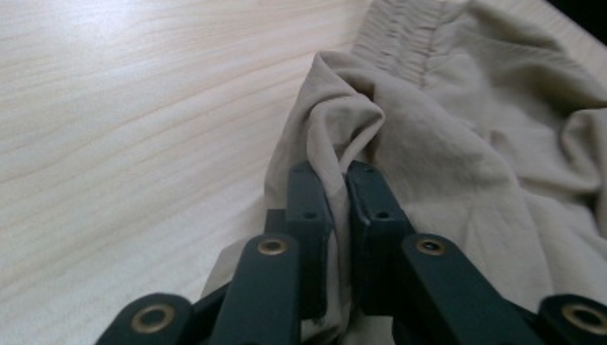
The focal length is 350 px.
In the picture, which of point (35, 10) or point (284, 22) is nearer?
point (35, 10)

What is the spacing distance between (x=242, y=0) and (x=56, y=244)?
0.180 m

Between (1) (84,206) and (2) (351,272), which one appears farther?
(1) (84,206)

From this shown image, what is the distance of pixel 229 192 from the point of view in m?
0.150

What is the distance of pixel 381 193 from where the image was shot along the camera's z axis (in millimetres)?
89

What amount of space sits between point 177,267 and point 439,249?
0.093 metres

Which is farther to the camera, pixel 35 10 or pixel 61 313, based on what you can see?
pixel 35 10

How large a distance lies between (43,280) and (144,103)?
8.2cm

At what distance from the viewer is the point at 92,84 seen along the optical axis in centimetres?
15.5

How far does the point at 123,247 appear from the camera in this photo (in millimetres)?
123

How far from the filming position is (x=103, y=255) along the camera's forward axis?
0.392 feet

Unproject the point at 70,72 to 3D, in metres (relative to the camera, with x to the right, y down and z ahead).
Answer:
(-0.104, -0.045, 0.154)

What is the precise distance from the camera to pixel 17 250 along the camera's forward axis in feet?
0.366

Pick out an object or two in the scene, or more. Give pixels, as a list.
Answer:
- cloth (340, 147)

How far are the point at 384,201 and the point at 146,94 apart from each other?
0.419 feet

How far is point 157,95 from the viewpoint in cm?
16.3

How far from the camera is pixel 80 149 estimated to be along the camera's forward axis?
137mm

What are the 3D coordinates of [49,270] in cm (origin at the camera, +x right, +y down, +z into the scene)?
(-8.2, 3.2, 11.2)
